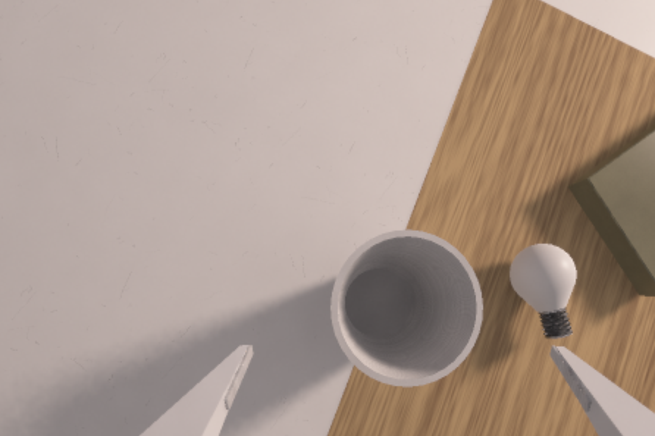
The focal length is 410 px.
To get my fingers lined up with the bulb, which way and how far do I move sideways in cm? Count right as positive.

9.0

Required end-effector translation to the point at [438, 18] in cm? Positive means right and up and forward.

[3.3, 12.3, 20.1]

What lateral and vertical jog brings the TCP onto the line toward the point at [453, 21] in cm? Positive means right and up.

[4.4, 12.1]

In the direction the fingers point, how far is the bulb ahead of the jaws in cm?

9.2

